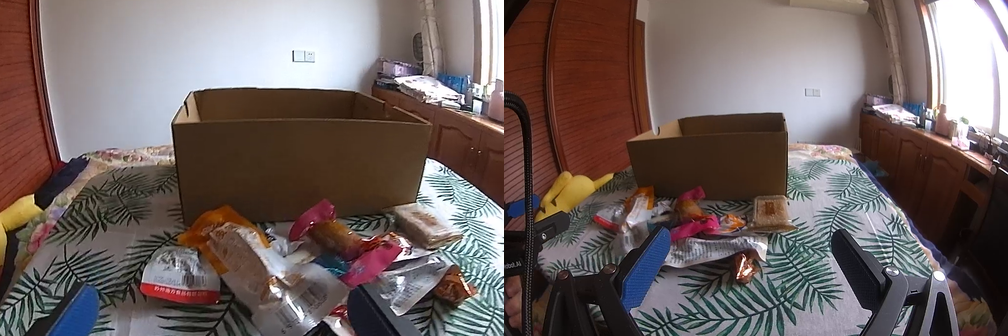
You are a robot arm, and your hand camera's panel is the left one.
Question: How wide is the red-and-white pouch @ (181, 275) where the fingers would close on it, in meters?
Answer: ~0.066 meters

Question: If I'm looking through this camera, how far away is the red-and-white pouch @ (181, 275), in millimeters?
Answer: ~246 millimeters

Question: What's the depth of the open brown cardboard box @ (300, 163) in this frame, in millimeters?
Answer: ~307 millimeters

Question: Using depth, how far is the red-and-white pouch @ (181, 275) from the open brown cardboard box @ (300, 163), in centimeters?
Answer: ~16.6 centimeters

